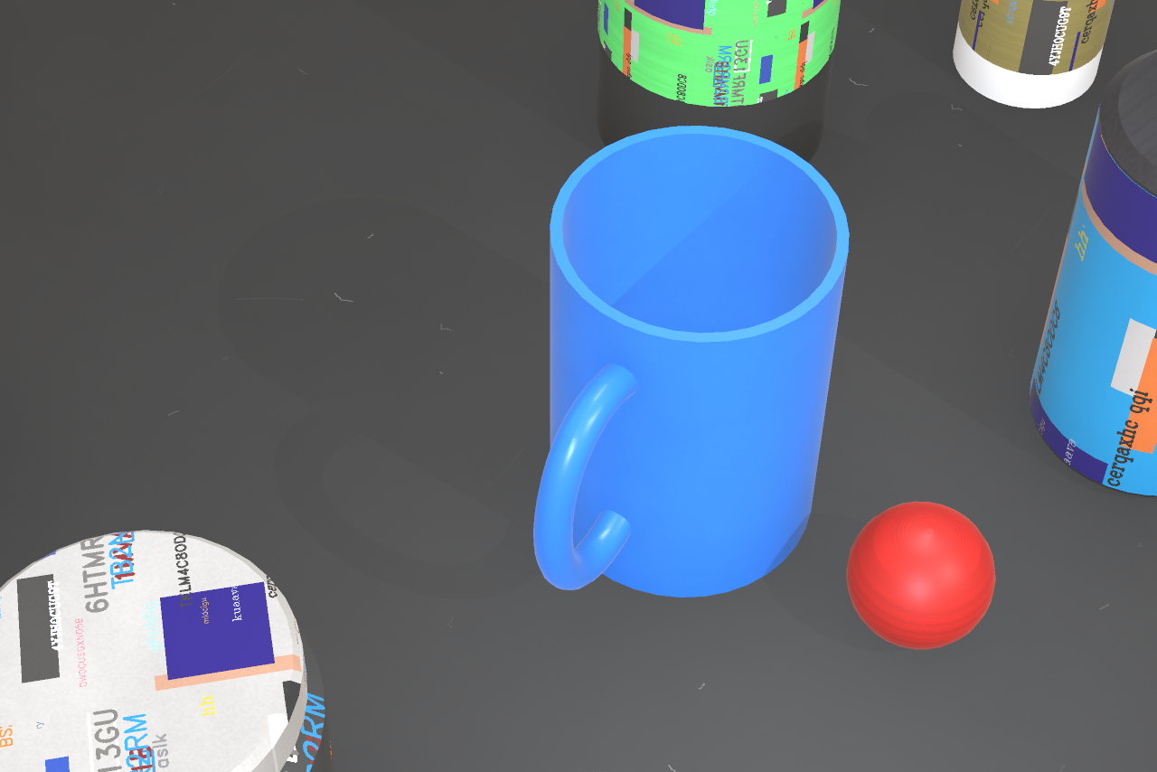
Prompt: how long the mug at column 681, row 401 in real life
Answer in mm.
Response: 131

Prompt: Teleop here, how wide is the mug at column 681, row 401 so I can set the jaws? Answer in mm.
Response: 73

Prompt: Judging by the image, how wide do you think the ball at column 920, row 575 is? Answer in mm.
Response: 39

Prompt: what is distance of the mug at column 681, row 401 to the camera
Answer in mm.
Response: 575

